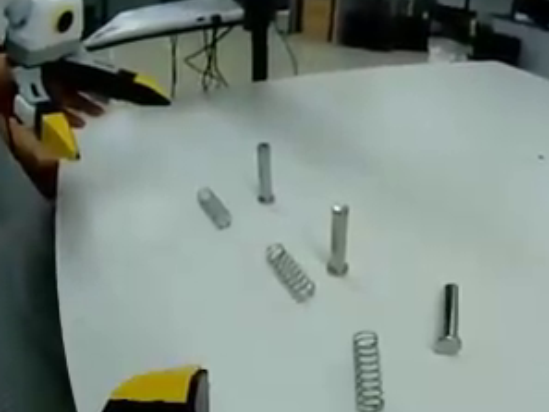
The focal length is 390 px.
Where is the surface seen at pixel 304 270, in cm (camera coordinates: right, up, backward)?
(2.2, -5.0, -30.2)

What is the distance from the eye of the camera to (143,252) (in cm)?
33.0

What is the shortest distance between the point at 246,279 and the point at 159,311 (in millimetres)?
71

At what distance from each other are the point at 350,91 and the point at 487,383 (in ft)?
1.985

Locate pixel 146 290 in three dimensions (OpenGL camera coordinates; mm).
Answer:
(-101, -64, -290)

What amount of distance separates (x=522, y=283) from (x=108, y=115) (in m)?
0.671

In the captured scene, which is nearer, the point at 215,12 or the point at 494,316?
the point at 494,316

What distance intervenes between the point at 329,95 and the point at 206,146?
0.944 feet

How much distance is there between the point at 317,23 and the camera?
4.989 metres

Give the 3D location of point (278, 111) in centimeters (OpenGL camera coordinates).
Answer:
(0.3, 14.9, -61.3)

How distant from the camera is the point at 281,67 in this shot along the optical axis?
3.832 m

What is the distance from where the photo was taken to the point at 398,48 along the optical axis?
4.574 metres

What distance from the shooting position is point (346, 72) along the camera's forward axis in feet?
2.707

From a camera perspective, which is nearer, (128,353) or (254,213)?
(128,353)

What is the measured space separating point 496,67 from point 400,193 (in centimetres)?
90.7

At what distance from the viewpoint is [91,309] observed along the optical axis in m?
0.274

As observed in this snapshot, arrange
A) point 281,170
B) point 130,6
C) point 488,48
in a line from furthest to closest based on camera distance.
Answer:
point 130,6
point 488,48
point 281,170

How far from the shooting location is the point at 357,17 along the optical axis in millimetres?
4660

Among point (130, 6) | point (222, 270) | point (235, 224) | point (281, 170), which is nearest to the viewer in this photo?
point (222, 270)

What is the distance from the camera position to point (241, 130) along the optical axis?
550 millimetres

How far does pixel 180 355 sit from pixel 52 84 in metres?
0.301

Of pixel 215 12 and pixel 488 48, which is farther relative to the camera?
pixel 488 48

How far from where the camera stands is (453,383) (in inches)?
7.93
